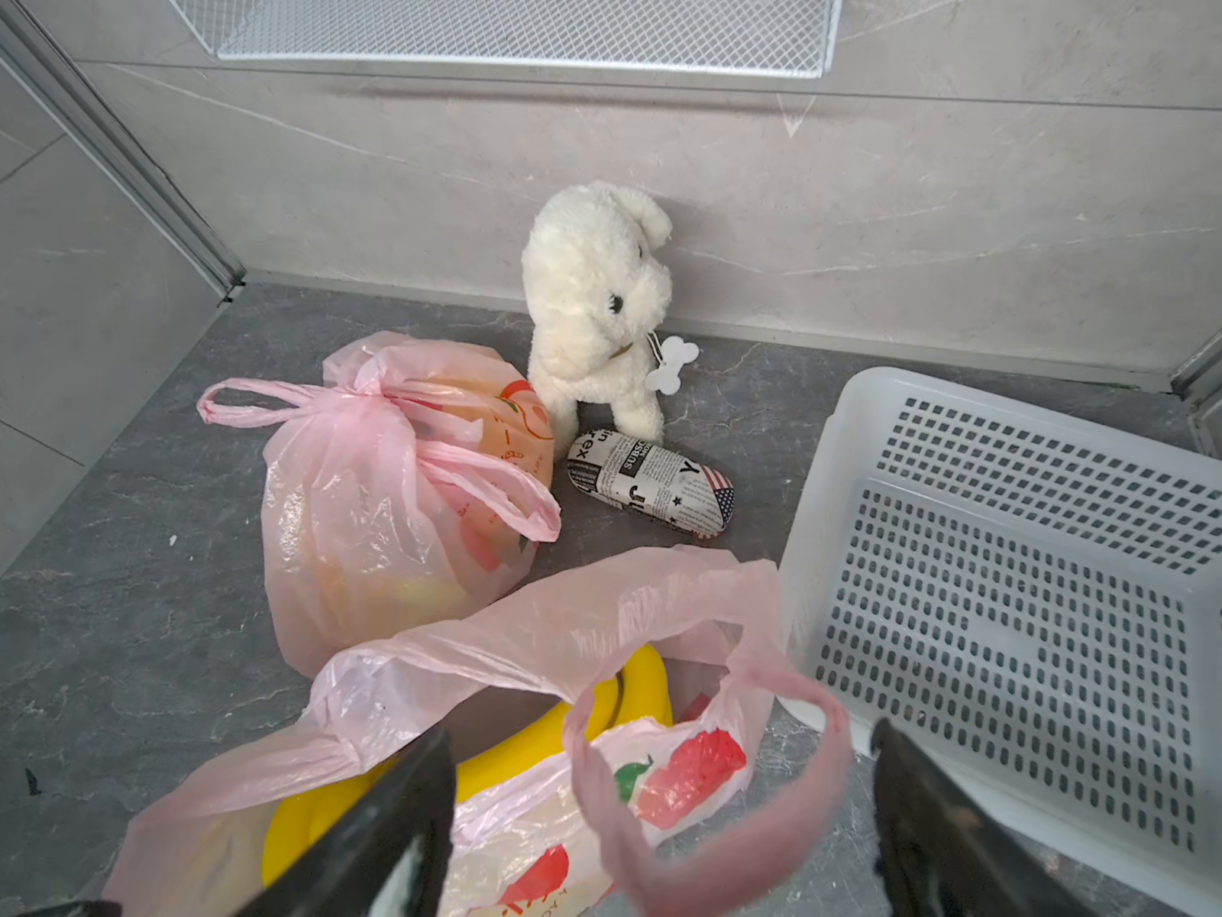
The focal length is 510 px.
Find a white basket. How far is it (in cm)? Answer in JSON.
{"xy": [1139, 632], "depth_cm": 40.4}
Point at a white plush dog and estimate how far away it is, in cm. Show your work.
Location: (599, 291)
Endpoints: (534, 320), (661, 320)
Size in the image = 661 - 534 = 127 px
Physical size ≈ 9.2 cm
Distance = focal length * physical size / size in the image = 510 * 9.2 / 127 = 36.9 cm
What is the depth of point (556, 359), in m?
0.375
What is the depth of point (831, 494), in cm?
37.5
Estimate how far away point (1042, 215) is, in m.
0.437
